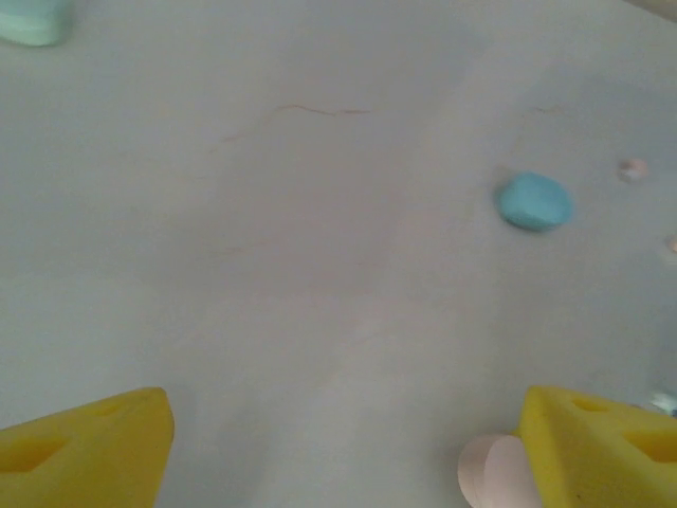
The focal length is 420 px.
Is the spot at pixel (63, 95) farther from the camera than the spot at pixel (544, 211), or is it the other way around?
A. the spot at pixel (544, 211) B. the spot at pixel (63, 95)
A
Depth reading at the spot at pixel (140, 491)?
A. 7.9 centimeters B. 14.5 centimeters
A
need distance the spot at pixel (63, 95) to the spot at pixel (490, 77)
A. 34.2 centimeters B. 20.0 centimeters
A
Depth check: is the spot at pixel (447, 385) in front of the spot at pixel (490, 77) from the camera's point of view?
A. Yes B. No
A
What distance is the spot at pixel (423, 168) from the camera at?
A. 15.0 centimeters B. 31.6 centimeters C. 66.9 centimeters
B
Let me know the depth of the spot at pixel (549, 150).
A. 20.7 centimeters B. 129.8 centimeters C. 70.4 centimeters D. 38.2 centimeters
D
